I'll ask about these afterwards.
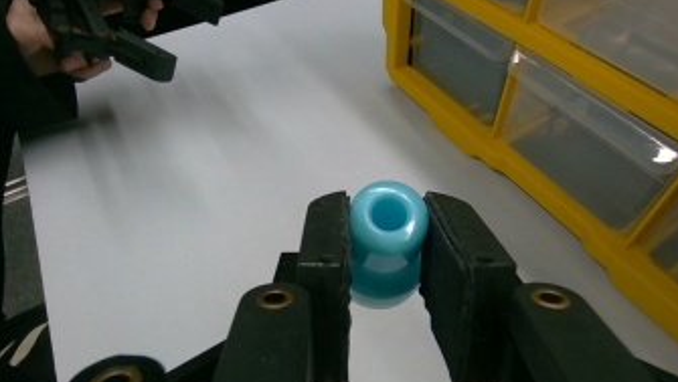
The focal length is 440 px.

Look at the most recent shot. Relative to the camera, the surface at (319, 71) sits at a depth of 45.4 centimetres.
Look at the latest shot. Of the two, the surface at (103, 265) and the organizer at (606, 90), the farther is the surface at (103, 265).
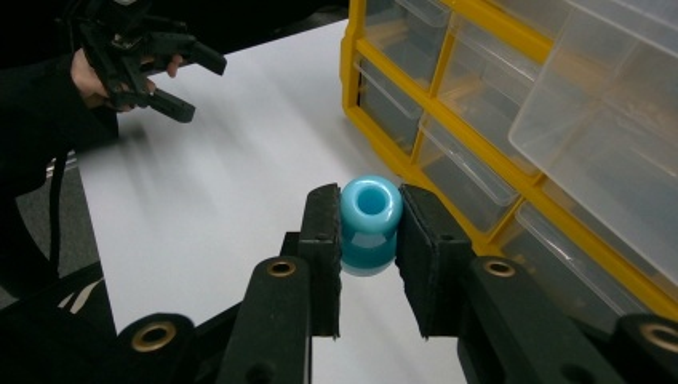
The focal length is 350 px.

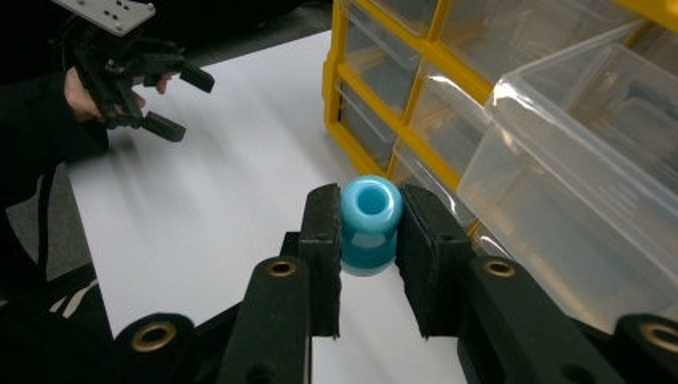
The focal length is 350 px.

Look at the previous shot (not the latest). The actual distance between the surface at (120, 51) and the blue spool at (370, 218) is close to 35.3 centimetres.
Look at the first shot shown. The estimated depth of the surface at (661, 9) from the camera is 20.4 centimetres.
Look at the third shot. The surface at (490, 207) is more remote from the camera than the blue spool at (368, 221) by 8.6 centimetres.
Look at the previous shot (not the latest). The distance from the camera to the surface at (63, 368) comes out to 36.7 centimetres.
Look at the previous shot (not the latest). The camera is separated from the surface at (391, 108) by 39.4 centimetres.
